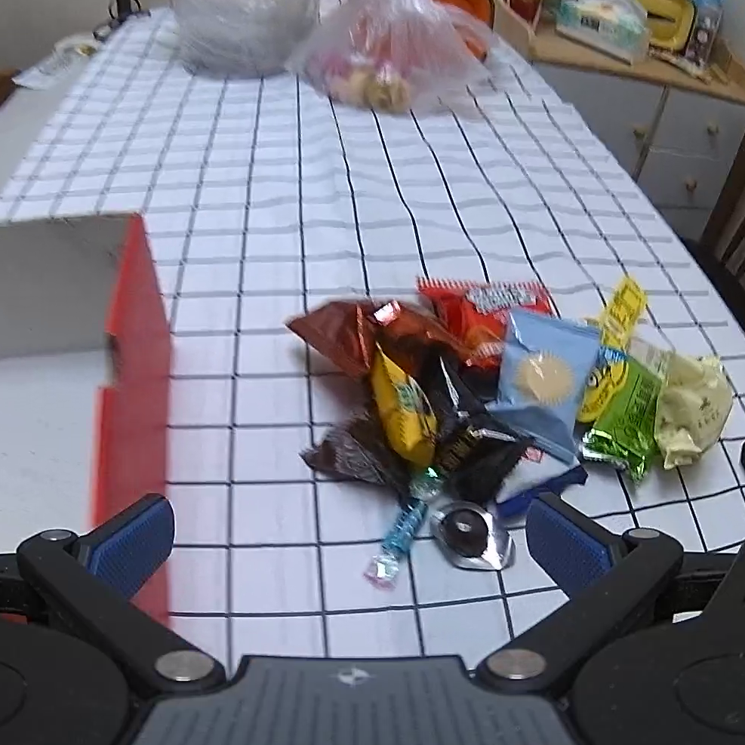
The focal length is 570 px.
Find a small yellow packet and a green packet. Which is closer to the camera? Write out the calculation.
Small yellow packet: pixel (410, 425), depth ≈ 27.0 cm
Green packet: pixel (620, 438), depth ≈ 31.5 cm
Comparison: 27.0 < 31.5
Closer: small yellow packet
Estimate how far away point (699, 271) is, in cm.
46.6
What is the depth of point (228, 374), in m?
0.358
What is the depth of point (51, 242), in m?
0.291
